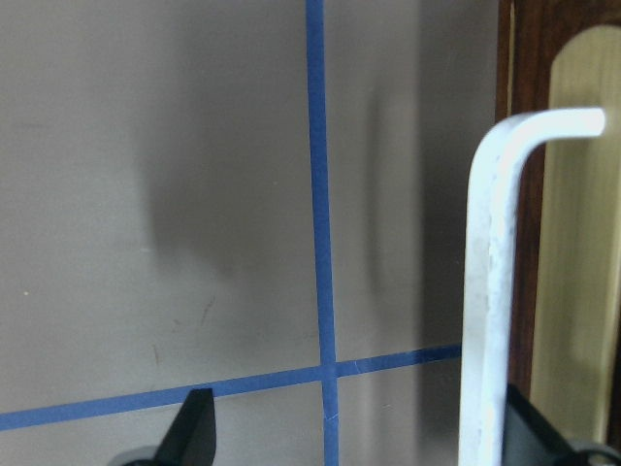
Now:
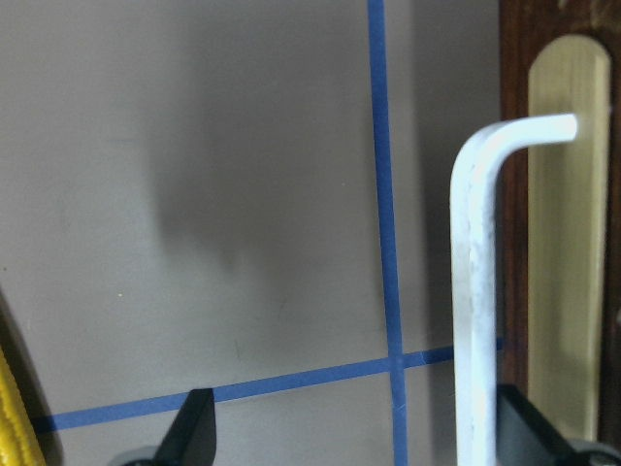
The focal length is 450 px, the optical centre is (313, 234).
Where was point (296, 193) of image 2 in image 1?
[224, 190]
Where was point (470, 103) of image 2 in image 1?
[413, 103]
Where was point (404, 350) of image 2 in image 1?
[337, 359]
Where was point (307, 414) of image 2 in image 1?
[232, 423]
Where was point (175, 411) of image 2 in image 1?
[86, 419]
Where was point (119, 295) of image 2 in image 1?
[25, 294]
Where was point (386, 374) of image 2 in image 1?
[318, 383]
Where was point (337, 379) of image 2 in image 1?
[265, 387]
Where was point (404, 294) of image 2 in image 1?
[338, 300]
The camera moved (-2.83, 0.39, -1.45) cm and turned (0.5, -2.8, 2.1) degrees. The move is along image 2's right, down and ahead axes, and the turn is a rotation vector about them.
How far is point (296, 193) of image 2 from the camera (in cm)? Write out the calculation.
Match in image 1: (224, 190)
Lens distortion: small
With the camera's turn undone = (224, 190) rotated by (-0.5, 2.8, -2.1) degrees = (245, 197)
Shift in x = 245 - 296 = -51 px
Pixels from centre = 245 - 313 = -68 px
Depth = (focal length * move right - pixels from centre * move ahead) / shift = (450 * (-2.83) - (-68) * (-1.45)) / (-51) = (-1273.5 - 98.6) / (-51) = -1372.1 / (-51) = 26.9 cm
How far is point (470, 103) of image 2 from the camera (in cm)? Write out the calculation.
Match in image 1: (413, 103)
Lens distortion: small
With the camera's turn undone = (413, 103) rotated by (-0.5, 2.8, -2.1) degrees = (431, 102)
Shift in x = 431 - 470 = -39 px
Pixels from centre = 431 - 313 = 118 px
Depth = (focal length * move right - pixels from centre * move ahead) / shift = (450 * (-2.83) - 118 * (-1.45)) / (-39) = (-1273.5 - (-171.1)) / (-39) = -1102.4 / (-39) = 28.3 cm
